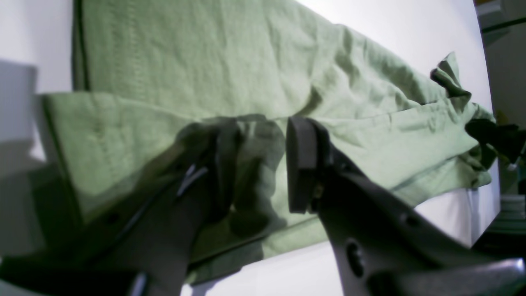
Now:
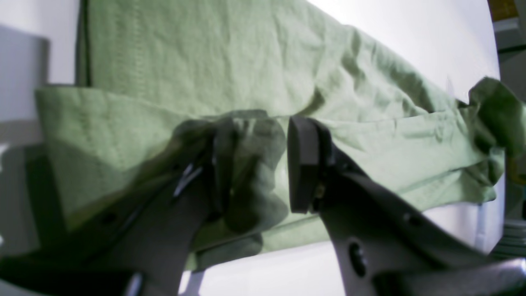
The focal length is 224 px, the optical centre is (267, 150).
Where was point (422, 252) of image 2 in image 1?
on the gripper
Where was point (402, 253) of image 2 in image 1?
on the gripper
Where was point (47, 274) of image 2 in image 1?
on the gripper
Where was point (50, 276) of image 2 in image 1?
on the gripper
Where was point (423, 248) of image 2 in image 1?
on the gripper
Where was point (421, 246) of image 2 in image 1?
on the gripper
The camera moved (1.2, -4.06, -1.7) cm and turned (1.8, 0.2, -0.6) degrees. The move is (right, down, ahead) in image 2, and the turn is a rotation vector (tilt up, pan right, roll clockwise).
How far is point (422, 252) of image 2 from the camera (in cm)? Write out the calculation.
Same point in image 1: it moves with the camera, so can't triangulate
Depth ≈ 5.1 cm
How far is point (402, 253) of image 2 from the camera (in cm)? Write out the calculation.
Same point in image 1: it moves with the camera, so can't triangulate
Depth ≈ 5.6 cm
